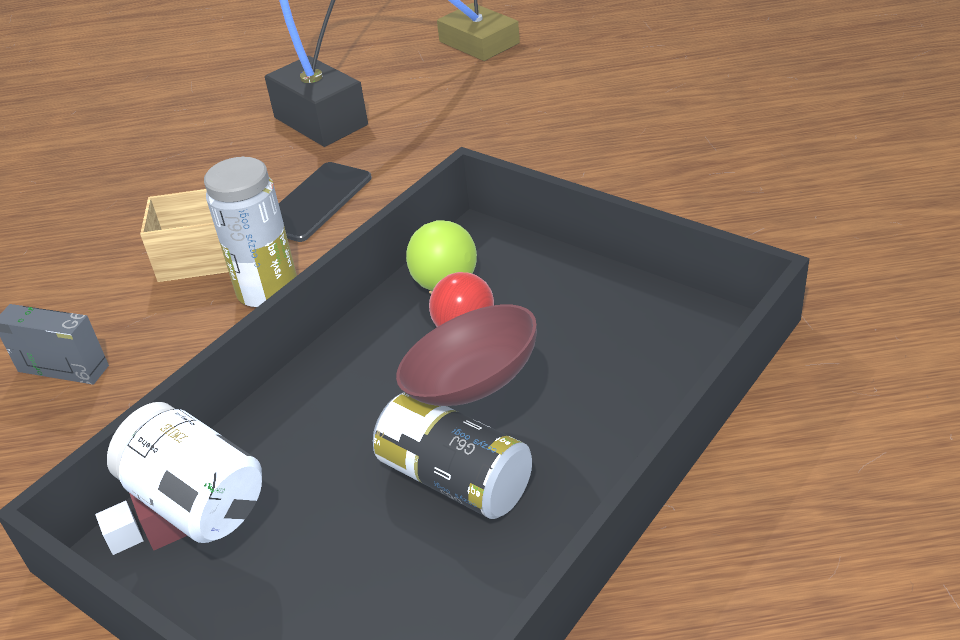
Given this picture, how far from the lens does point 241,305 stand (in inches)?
43.94

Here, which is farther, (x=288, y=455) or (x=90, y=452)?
(x=288, y=455)

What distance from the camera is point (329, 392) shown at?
1.00 meters

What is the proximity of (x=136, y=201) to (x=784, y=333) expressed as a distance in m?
0.77

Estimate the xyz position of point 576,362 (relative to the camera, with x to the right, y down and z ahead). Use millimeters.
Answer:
(90, 40, 1002)

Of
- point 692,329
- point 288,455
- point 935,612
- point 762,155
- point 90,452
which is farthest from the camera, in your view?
point 762,155

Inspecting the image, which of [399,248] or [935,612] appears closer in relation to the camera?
[935,612]

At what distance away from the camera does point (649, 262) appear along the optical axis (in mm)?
1084

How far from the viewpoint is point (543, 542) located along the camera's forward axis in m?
0.85

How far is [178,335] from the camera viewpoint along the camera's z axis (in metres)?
1.09

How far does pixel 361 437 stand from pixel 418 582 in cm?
16.8

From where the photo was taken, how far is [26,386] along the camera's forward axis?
1050 mm

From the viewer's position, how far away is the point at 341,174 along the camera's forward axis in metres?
1.27

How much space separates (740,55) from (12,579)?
3.524 ft

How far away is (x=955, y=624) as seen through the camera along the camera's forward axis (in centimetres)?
76.6

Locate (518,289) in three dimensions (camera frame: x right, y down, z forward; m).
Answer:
(0.039, -0.031, 1.091)

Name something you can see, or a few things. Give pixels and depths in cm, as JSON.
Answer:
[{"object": "bin", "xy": [181, 243], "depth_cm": 113.1}, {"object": "phone", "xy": [320, 198], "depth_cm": 124.0}]

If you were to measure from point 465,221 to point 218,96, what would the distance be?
48.4 cm
